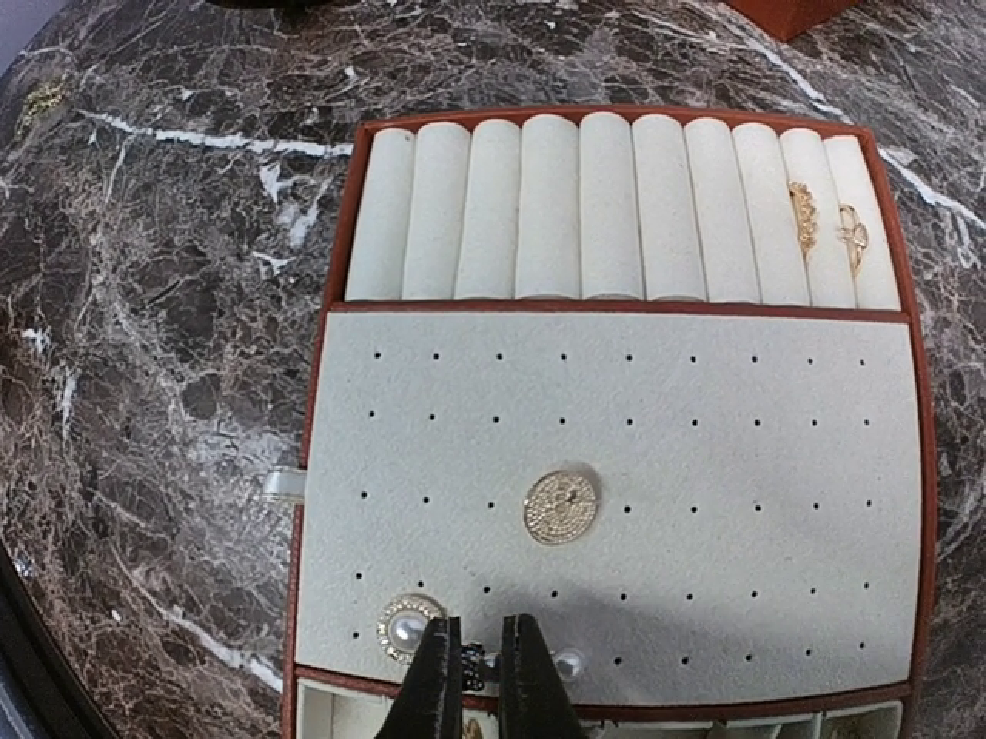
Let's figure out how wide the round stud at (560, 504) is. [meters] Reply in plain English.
In reality, the round stud at (560, 504) is 0.015 meters wide.

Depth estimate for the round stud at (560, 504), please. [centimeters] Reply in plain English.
The round stud at (560, 504) appears at a camera distance of 10.7 centimeters.

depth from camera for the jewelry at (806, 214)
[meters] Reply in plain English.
The jewelry at (806, 214) has a depth from the camera of 0.115 meters.

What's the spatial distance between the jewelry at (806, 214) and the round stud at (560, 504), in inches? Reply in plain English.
As the crow flies, the jewelry at (806, 214) to the round stud at (560, 504) is 3.8 inches.

